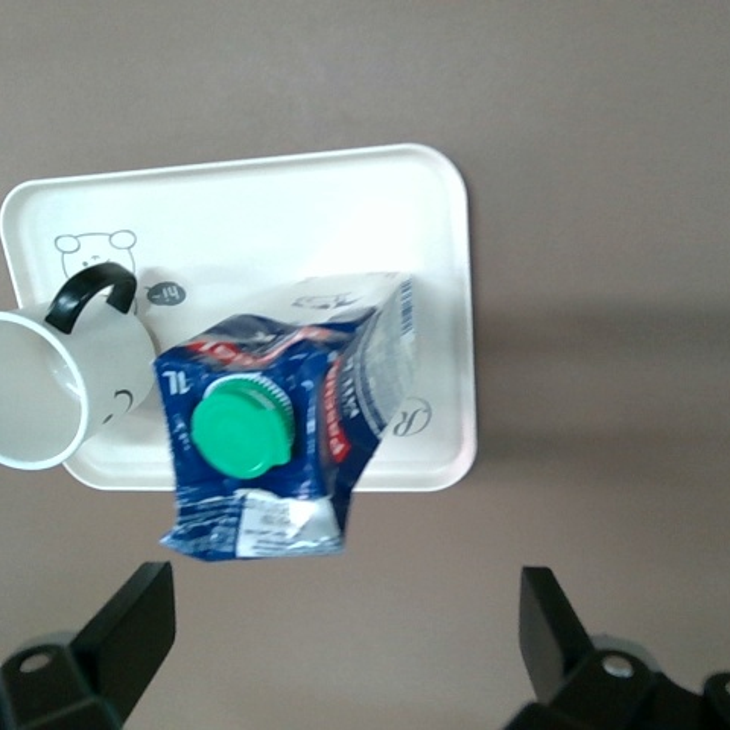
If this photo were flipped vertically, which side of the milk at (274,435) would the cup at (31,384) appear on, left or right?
Left
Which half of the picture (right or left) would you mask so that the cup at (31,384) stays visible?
Right
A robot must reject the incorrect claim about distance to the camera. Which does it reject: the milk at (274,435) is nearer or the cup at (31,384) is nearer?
The cup is nearer
